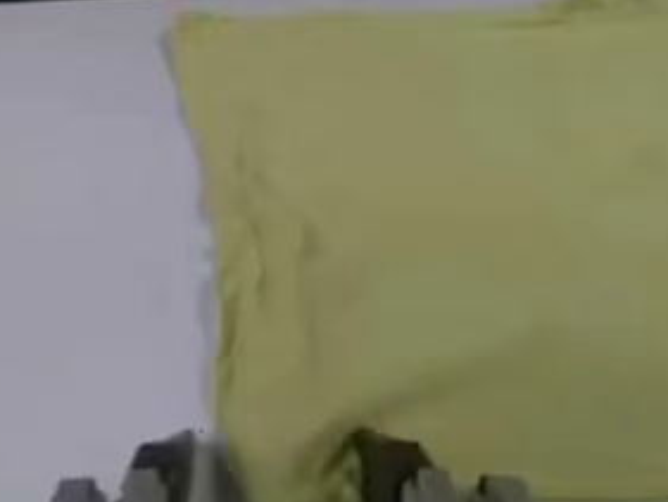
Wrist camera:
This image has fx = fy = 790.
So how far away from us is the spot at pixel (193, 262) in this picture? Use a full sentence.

The distance between the lens and the spot at pixel (193, 262) is 318 mm.

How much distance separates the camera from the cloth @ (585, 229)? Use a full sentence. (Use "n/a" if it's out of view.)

The camera sees the cloth @ (585, 229) at a depth of 341 mm.

